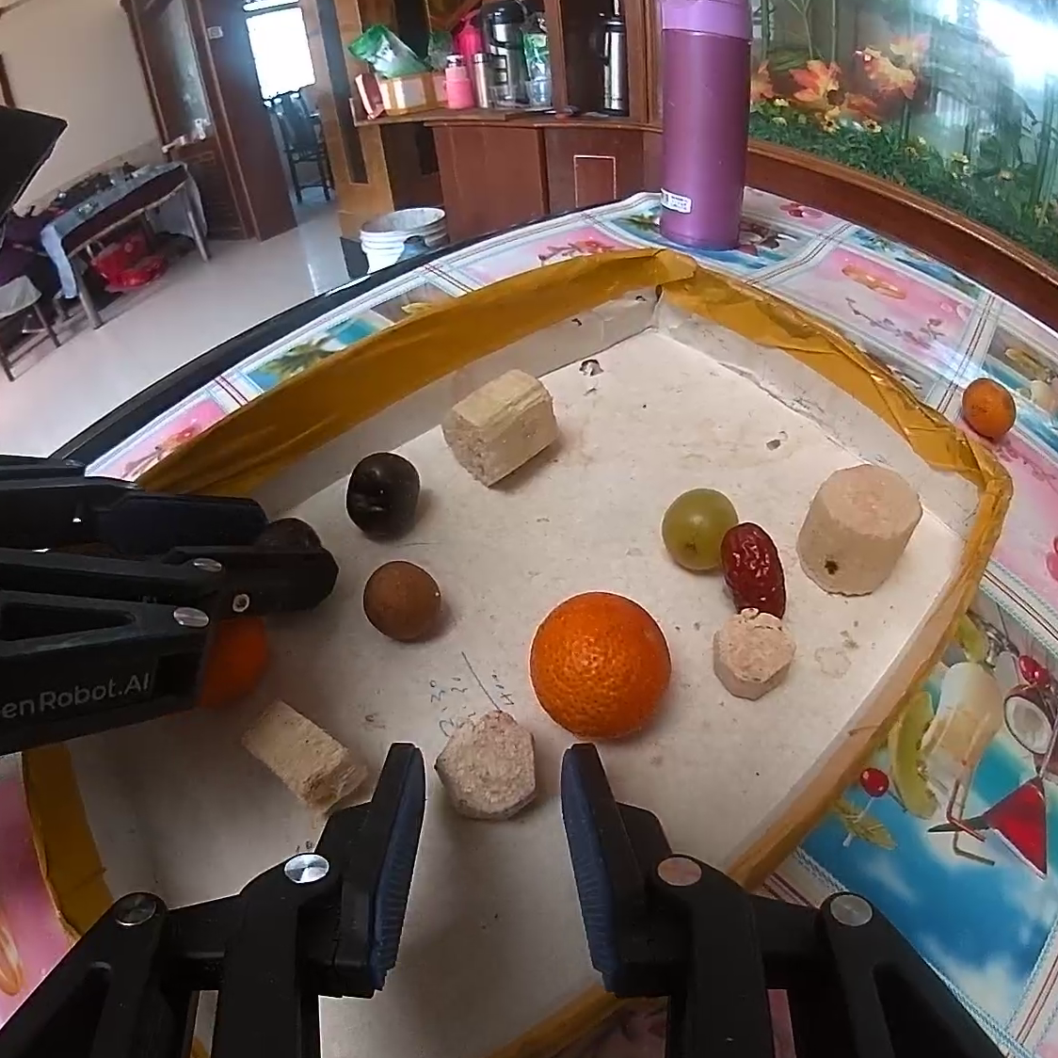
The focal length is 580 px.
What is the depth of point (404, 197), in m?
1.681
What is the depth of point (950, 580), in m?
0.154
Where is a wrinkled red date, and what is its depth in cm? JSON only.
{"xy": [750, 557], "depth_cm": 14.6}
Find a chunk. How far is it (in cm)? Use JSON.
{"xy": [499, 425], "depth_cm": 18.0}
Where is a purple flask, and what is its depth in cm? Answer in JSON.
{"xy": [703, 158], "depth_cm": 29.1}
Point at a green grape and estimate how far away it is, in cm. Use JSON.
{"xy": [703, 515], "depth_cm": 16.0}
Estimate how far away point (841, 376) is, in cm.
18.3
